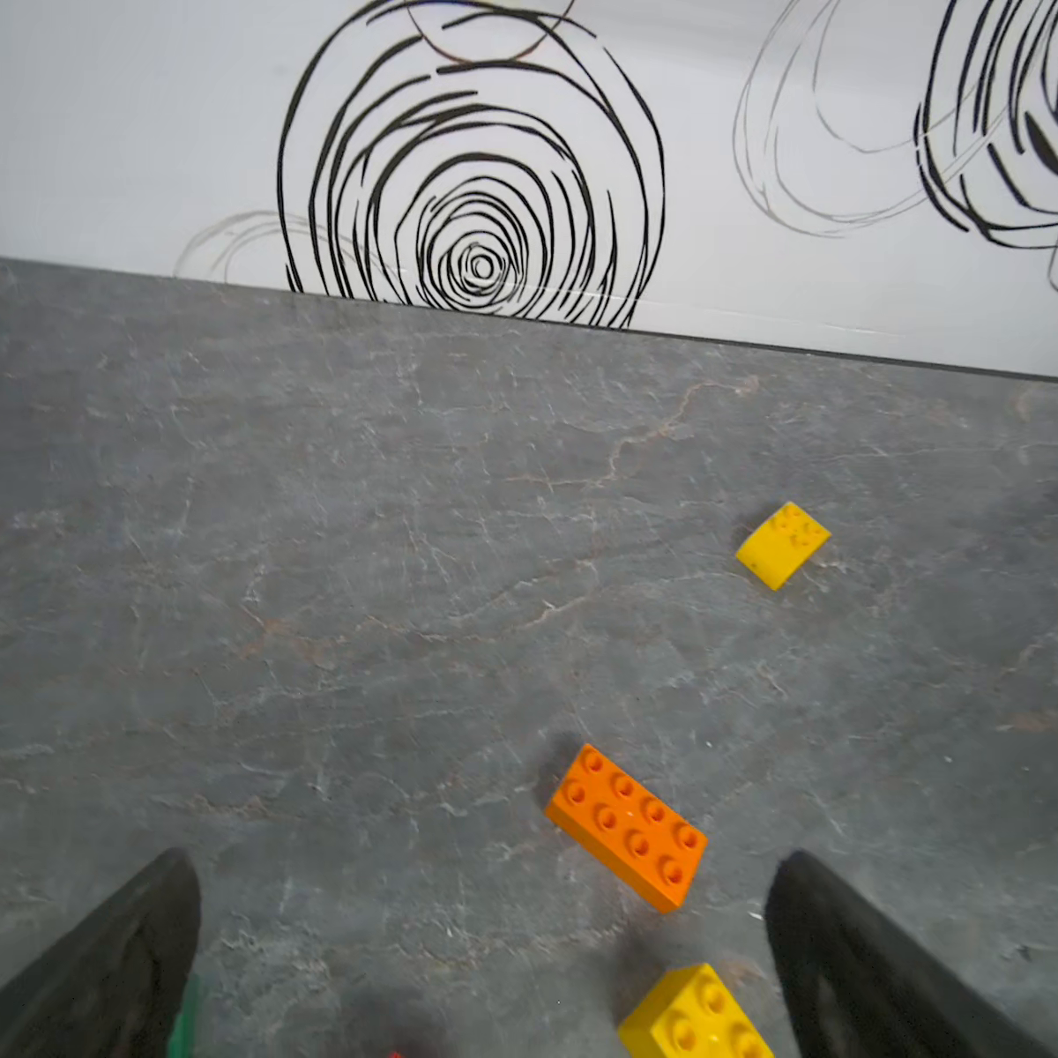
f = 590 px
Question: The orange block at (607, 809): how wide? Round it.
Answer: I'd estimate 3 cm.

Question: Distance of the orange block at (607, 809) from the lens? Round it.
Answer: Around 26 cm.

